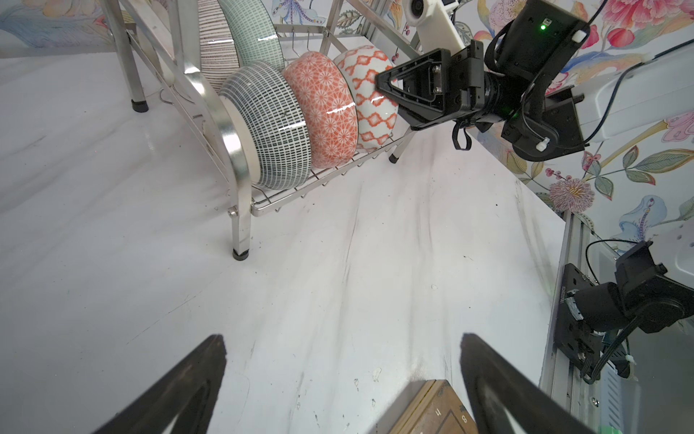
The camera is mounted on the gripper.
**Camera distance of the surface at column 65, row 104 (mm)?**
Relative to the camera, the surface at column 65, row 104 sits at a depth of 277 mm.

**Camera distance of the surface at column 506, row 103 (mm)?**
Relative to the camera, the surface at column 506, row 103 sits at a depth of 301 mm.

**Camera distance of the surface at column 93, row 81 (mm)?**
Relative to the camera, the surface at column 93, row 81 sits at a depth of 305 mm.

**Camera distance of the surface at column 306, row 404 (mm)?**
Relative to the camera, the surface at column 306, row 404 sits at a depth of 218 mm.

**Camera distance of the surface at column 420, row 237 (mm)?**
Relative to the camera, the surface at column 420, row 237 sits at a depth of 376 mm.

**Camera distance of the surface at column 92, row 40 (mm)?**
Relative to the camera, the surface at column 92, row 40 sits at a depth of 354 mm.

